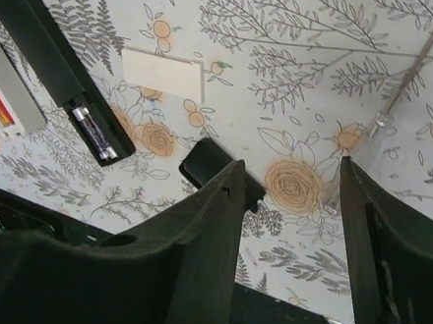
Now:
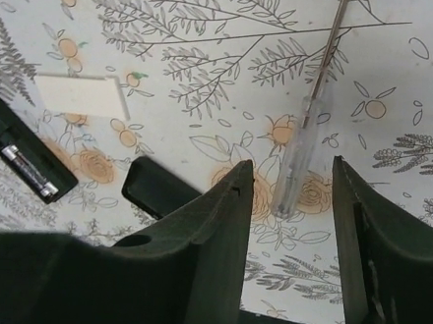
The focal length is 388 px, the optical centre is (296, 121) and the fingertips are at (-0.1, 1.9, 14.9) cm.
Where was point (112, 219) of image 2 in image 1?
[159, 190]
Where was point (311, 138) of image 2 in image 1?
[374, 148]
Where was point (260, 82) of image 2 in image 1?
[338, 91]
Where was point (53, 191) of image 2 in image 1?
[112, 156]
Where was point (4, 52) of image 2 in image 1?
[98, 22]
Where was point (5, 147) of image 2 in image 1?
[76, 108]
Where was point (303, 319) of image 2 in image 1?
[322, 311]
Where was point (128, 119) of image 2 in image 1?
[202, 102]
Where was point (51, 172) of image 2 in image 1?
[115, 138]
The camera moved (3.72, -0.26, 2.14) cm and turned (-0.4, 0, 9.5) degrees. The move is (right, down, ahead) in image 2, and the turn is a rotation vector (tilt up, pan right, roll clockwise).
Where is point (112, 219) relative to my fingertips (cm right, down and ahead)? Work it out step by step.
Match in image 1: (159, 190)
Lens distortion: small
With the camera's turn undone = (159, 190) rotated by (0.4, 0, -9.5) degrees = (172, 209)
Parallax in x = 172 − 112 = 60 px
Pixels from centre = 172 − 296 = -124 px
Depth = (focal length × move right − pixels from centre × move ahead) / parallax = (388 × 3.72 − (-124) × 2.14) / 60 = (1443.36 − (-265.36)) / 60 = 1708.72 / 60 = 28.5 cm
Right of the camera ≈ -13.6 cm
Down from the camera ≈ 7.4 cm
Offset = (right, down, depth) − fingertips = (-13.6, 7.4, 28.5) − (-0.1, 1.9, 14.9) = (-13.5, 5.5, 13.6) cm
Is that point where the fingertips would close? no
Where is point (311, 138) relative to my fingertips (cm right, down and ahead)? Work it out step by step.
Match in image 1: (374, 148)
Lens distortion: small
With the camera's turn undone = (374, 148) rotated by (0.4, 0, -9.5) degrees = (377, 132)
Parallax in x = 377 − 311 = 66 px
Pixels from centre = 377 − 296 = 81 px
Depth = (focal length × move right − pixels from centre × move ahead) / parallax = (388 × 3.72 − 81 × 2.14) / 66 = (1443.36 − 173.34) / 66 = 1270.02 / 66 = 19.2 cm
Right of the camera = (x − centre x) × depth / focal length = (311 − 296) × 19.2 / 388 = 0.7 cm
Down from the camera = (y − centre y) × depth / focal length = (138 − 121) × 19.2 / 388 = 0.8 cm
Offset = (right, down, depth) − fingertips = (0.7, 0.8, 19.2) − (-0.1, 1.9, 14.9) = (0.8, -1.1, 4.3) cm
Is that point where the fingertips would close? no
